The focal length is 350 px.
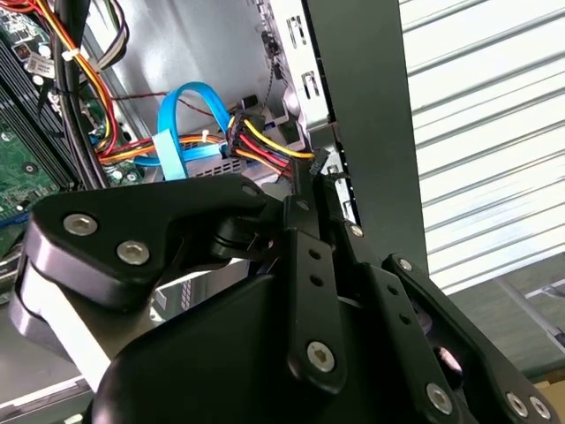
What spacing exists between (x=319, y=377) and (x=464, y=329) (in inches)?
2.18

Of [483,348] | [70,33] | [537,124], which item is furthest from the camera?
[537,124]

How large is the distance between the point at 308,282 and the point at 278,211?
1.60 inches

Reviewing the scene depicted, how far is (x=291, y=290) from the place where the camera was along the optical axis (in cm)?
7.7

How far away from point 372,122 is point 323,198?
0.167 feet

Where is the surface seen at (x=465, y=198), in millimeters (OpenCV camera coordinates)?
(223, -14, 420)

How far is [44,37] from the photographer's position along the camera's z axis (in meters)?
0.251

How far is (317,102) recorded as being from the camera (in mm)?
157

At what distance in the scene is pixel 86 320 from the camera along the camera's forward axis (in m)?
0.065

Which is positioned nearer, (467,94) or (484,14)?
(484,14)

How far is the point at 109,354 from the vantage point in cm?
6.1

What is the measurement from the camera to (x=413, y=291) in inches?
4.23

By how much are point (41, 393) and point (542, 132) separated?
0.523 m

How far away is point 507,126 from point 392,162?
28.7 cm

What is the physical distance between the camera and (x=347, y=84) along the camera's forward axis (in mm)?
152

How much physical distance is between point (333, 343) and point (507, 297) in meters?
2.169

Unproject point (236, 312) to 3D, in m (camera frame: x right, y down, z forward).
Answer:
(-0.010, 0.022, 0.074)

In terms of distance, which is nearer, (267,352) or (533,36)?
(267,352)

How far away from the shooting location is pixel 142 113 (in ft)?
1.009

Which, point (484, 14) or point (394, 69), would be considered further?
point (484, 14)

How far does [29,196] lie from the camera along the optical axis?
1.015ft

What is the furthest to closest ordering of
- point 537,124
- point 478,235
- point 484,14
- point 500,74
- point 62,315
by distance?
point 478,235 → point 537,124 → point 500,74 → point 484,14 → point 62,315

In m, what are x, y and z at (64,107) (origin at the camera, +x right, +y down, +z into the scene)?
(-0.138, -0.065, 0.220)
